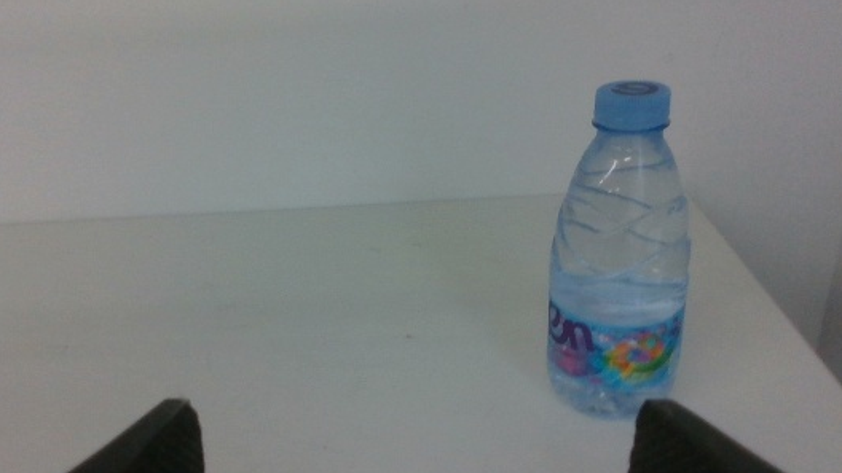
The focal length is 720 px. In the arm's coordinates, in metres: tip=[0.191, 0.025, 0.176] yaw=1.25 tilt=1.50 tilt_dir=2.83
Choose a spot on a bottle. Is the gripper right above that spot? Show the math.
Bottle: at (622, 244)
Where the gripper would land: below the image
Error right in the image ≈ 0.101 m
Error up in the image ≈ 0.213 m
Image right, in the arm's axes = (cos(yaw), sin(yaw)) = (cos(1.25), sin(1.25)) = (0.315, 0.949)
Image up, in the arm's axes = (-sin(yaw), cos(yaw)) = (-0.949, 0.315)
Move = error right * image right + error up * image up = 0.101 * (0.315, 0.949) + 0.213 * (-0.949, 0.315) = (-0.170, 0.163) m
Goal = tip + move = (0.191, 0.025) + (-0.170, 0.163) = (0.021, 0.188) m
Length of the move = sqrt((-0.170)^2 + 0.163^2) = 0.236 m
Lined up (within 0.02 m)? 0.236 >= 0.02, so no
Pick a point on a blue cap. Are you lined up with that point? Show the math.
Blue cap: at (632, 101)
Where the gripper would land: below the image
Error right in the image ≈ 0.103 m
Error up in the image ≈ 0.217 m
Image right, in the arm's axes = (cos(yaw), sin(yaw)) = (cos(1.25), sin(1.25)) = (0.315, 0.949)
Image up, in the arm's axes = (-sin(yaw), cos(yaw)) = (-0.949, 0.315)
Move = error right * image right + error up * image up = 0.103 * (0.315, 0.949) + 0.217 * (-0.949, 0.315) = (-0.173, 0.166) m
Goal = tip + move = (0.191, 0.025) + (-0.173, 0.166) = (0.018, 0.191) m
Length of the move = sqrt((-0.173)^2 + 0.166^2) = 0.240 m
Lined up (within 0.02 m)? 0.240 >= 0.02, so no
